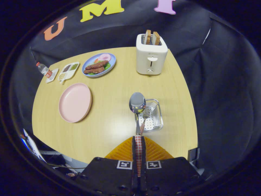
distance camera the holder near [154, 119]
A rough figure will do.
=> 30 centimetres.
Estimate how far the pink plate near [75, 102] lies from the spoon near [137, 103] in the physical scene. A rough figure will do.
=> 35 centimetres.
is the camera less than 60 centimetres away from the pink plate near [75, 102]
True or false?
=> True.
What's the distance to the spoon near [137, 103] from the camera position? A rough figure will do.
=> 17 centimetres.
